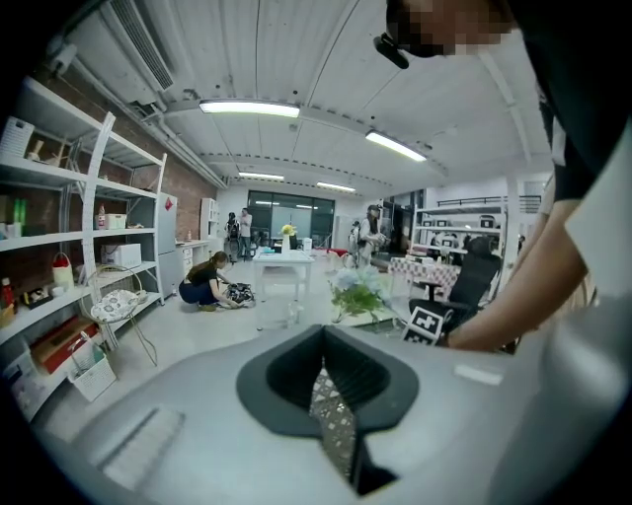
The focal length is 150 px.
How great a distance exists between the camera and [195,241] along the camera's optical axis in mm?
2937

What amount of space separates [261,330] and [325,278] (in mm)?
2154

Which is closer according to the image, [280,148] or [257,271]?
[257,271]

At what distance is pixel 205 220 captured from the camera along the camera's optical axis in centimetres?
355.9

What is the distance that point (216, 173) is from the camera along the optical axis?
3.797m

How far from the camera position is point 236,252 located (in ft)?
14.320

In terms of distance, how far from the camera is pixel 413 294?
104.09 inches

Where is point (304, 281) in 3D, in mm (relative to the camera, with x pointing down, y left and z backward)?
(309, 166, -1531)

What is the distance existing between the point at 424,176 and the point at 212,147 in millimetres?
5172

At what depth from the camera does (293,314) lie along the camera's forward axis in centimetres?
156.0

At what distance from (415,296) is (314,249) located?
11.669 feet

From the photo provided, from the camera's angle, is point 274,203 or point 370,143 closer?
point 370,143

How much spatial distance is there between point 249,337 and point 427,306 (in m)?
1.783

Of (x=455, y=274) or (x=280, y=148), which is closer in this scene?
(x=455, y=274)

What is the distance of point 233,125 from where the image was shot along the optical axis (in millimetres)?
1897

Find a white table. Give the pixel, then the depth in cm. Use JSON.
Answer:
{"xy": [284, 262], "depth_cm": 137.3}

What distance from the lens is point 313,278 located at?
340.2 centimetres

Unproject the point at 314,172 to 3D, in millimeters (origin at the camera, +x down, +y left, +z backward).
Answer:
(-2106, 157, -3617)

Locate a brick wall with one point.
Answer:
(183, 192)
